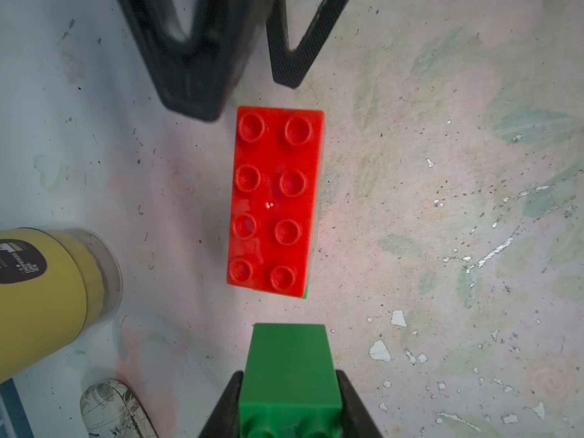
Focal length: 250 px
> Give an estimate of the distance between the red oblong brick @ (273,201) and the green brick @ (289,364). Answer in cm. Roughly is fine.
~5 cm
> What depth does the camera see the yellow cup @ (14,296) at? Answer in cm. Roughly is fine.
~16 cm
> How far apart, point to point, are the yellow cup @ (14,296) and the surface at (556,238)? Answer in cm. Roughly is fine.
~40 cm
> Tell me how far into the scene the red oblong brick @ (273,201) sits, measured from the camera. Answer in cm. Roughly is fine.
~9 cm
